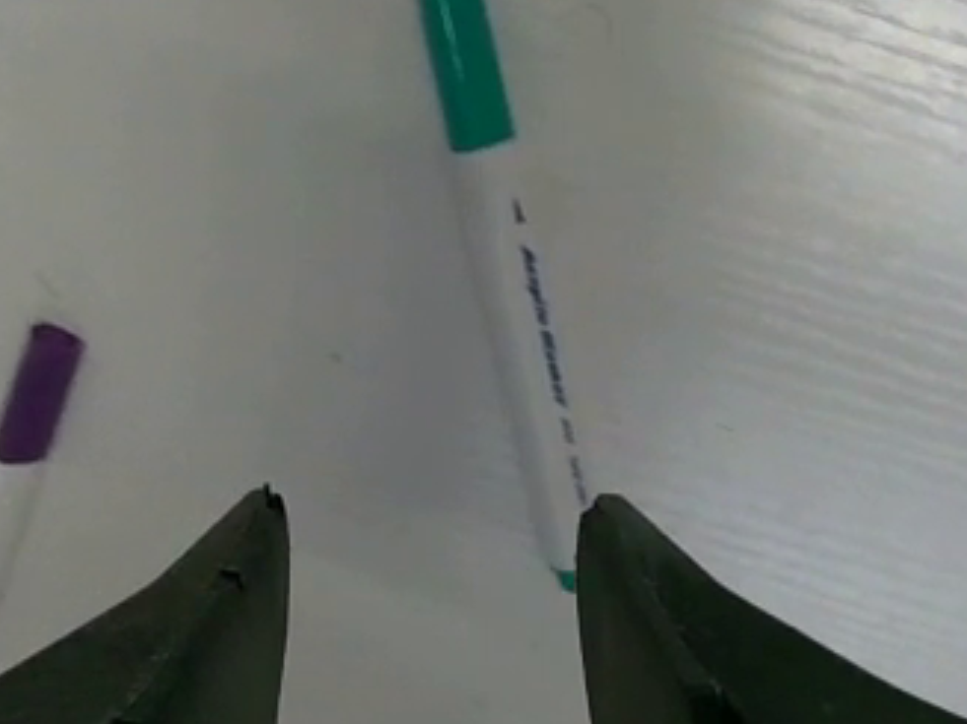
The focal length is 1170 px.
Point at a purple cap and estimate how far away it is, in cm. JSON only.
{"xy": [39, 391], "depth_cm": 24.8}
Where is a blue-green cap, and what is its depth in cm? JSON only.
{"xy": [453, 16], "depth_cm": 21.2}
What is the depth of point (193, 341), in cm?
24.5
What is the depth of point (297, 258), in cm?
23.5
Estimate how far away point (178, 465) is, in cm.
25.4
